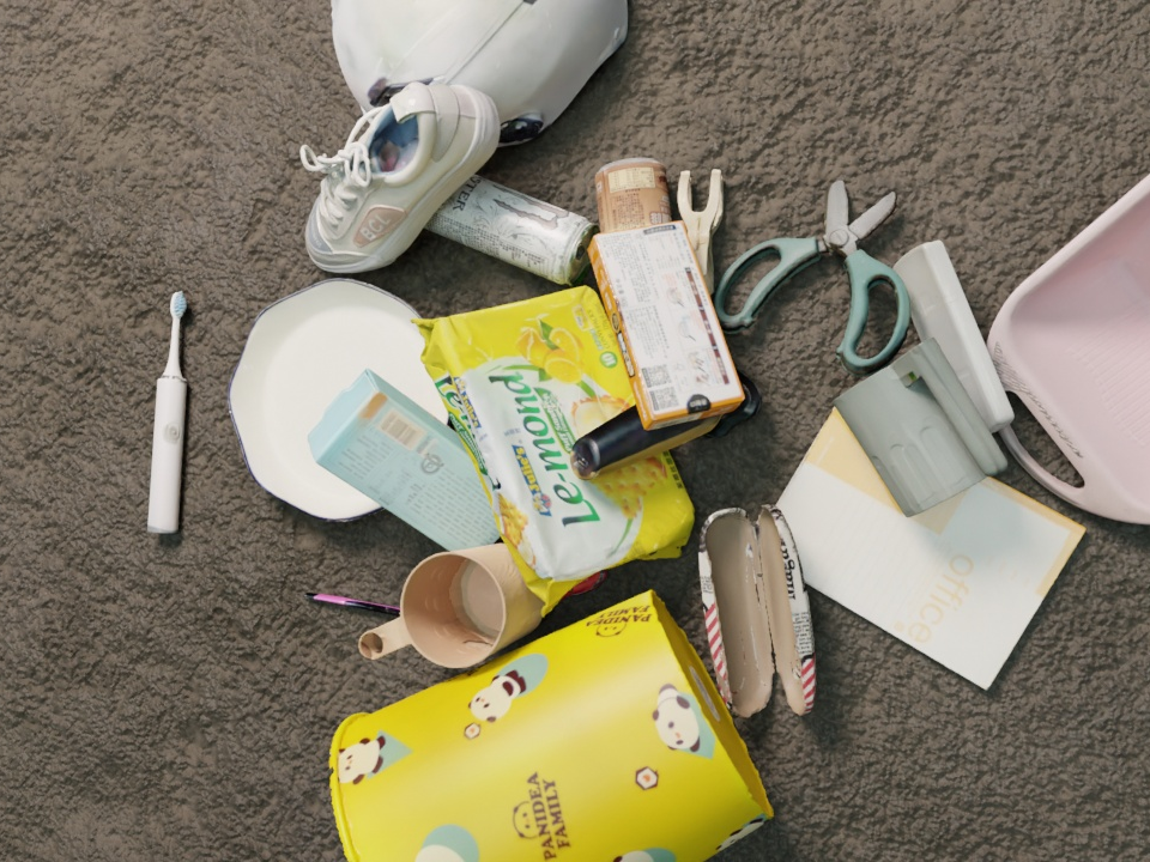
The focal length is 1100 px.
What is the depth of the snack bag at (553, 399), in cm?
86.0
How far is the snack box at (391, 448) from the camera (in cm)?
87.8
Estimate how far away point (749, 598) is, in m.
0.800
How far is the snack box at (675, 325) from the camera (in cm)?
82.2
